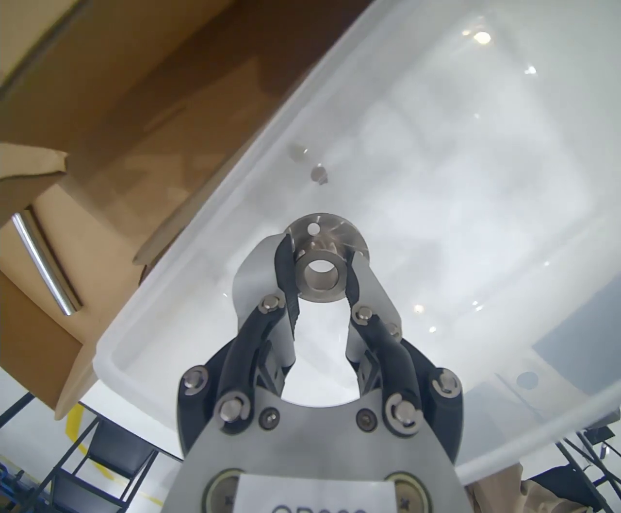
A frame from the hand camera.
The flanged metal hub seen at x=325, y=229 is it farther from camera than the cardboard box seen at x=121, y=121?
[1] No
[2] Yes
[1]
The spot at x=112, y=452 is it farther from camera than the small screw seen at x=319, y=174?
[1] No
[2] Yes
[2]
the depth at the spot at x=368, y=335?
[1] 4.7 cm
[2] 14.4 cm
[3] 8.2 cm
[3]
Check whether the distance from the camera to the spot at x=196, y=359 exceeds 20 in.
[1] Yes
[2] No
[2]
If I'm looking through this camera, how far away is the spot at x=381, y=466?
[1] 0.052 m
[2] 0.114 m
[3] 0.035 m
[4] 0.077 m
[1]
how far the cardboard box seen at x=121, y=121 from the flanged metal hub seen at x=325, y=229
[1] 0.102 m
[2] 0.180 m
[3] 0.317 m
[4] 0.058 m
[2]
